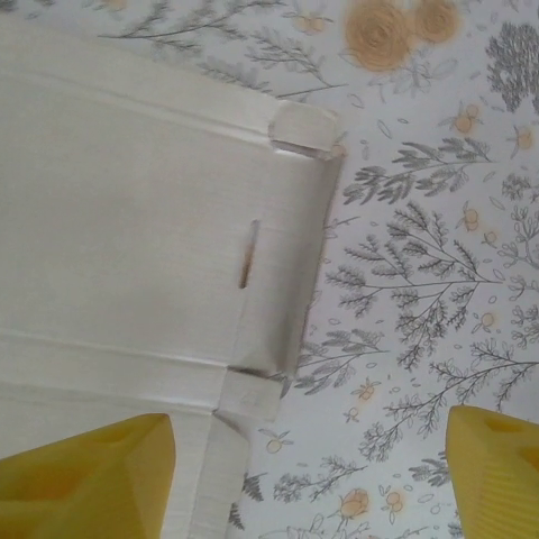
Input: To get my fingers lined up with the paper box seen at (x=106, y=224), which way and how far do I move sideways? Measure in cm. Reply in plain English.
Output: Maybe 10.6 cm to the left.
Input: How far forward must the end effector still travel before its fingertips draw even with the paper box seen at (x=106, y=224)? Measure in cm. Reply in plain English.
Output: About 15.1 cm along the axis.
